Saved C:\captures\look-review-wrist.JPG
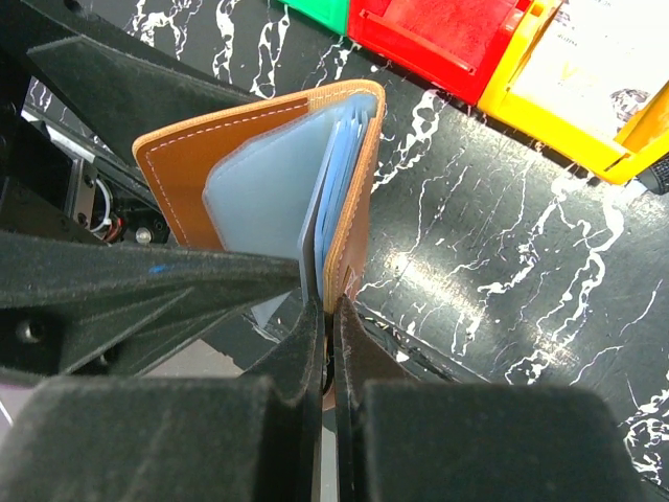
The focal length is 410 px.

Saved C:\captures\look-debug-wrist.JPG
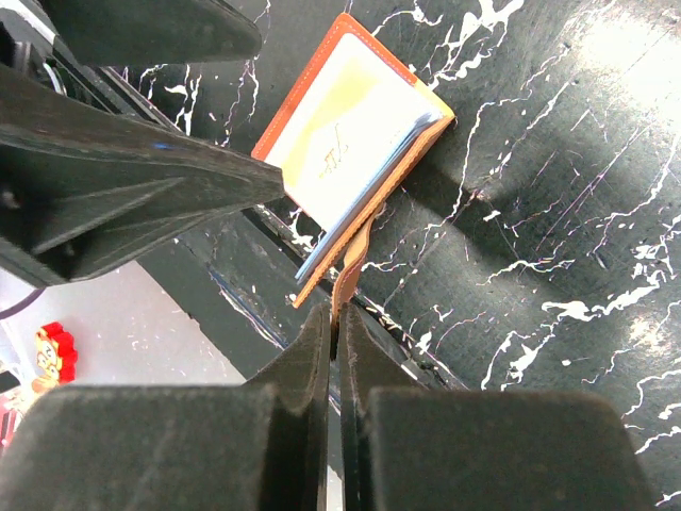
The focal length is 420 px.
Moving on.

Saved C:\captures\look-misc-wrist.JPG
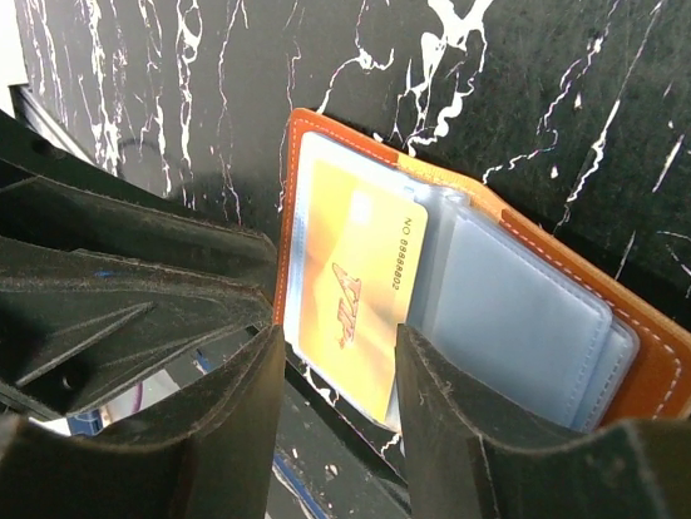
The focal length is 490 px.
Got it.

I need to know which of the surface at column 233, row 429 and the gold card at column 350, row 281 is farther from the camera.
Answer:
The gold card at column 350, row 281, I'd say.
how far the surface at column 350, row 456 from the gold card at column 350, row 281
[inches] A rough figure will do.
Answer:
Roughly 4 inches.
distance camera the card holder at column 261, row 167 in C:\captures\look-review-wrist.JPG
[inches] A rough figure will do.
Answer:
Somewhere near 5 inches.
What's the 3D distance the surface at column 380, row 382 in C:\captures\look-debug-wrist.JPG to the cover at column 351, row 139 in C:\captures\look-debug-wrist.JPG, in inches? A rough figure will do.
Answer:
7 inches or so.
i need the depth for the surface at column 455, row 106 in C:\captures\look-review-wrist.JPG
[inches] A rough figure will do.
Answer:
Close to 14 inches.
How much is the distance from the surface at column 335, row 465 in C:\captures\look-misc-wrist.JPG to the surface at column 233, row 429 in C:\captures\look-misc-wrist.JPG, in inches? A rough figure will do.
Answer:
Around 7 inches.
